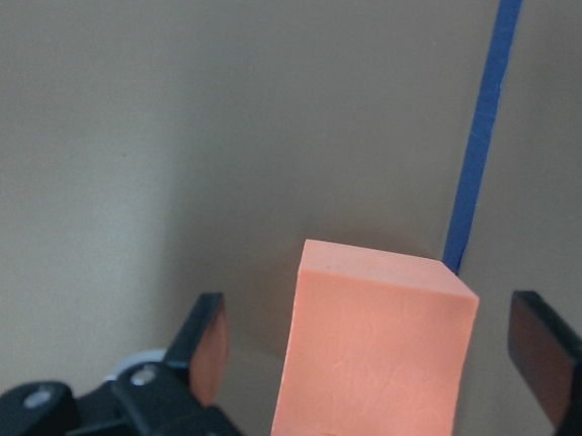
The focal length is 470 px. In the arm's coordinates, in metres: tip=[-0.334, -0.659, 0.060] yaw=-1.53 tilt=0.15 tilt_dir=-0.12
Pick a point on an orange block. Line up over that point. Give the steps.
Orange block: pixel (383, 320)
Going straight down, the gripper lands at: (366, 306)
Gap right in the picture ≈ 0.006 m
Gap up in the picture ≈ -0.004 m
Picture right, in the arm's axes = (cos(yaw), sin(yaw)) = (cos(-1.53), sin(-1.53)) = (0.041, -0.999)
Picture up, in the arm's axes = (-sin(yaw), cos(yaw)) = (0.999, 0.041)
Move = gap right · picture right + gap up · picture up = 0.006 · (0.041, -0.999) + (-0.004) · (0.999, 0.041) = (-0.004, -0.006) m
New position = tip + move = (-0.334, -0.659) + (-0.004, -0.006) = (-0.338, -0.665) m
Length of the move = √((-0.004)² + (-0.006)²) = 0.007 m
Lined up already (within 0.02 m)? 0.007 < 0.02, so yes
